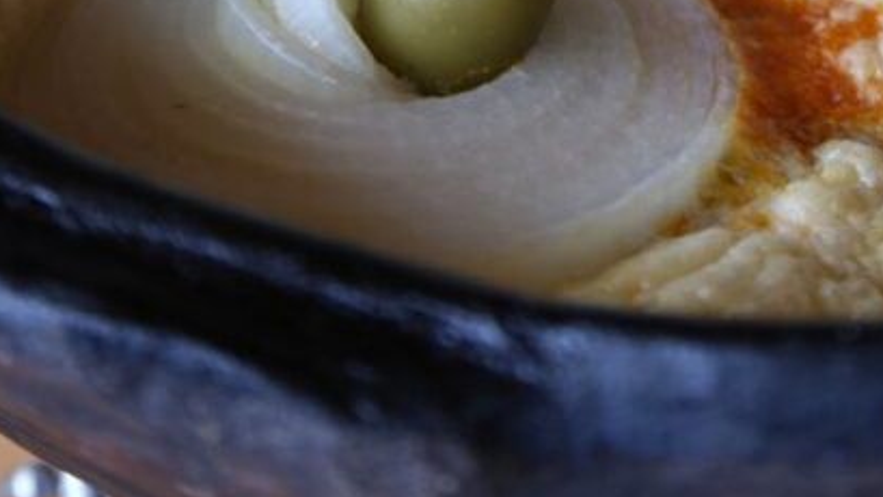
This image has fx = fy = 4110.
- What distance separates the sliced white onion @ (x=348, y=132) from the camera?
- 418 millimetres
